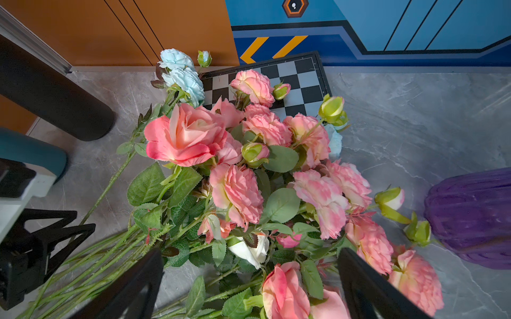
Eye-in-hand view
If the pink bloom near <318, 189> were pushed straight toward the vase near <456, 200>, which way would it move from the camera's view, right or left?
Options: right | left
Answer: right
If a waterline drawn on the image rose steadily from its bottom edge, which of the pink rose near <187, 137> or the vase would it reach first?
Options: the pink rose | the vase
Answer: the vase
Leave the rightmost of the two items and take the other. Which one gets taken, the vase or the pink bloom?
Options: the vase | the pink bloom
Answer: the pink bloom
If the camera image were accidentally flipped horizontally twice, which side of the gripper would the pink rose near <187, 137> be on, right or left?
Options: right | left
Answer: left
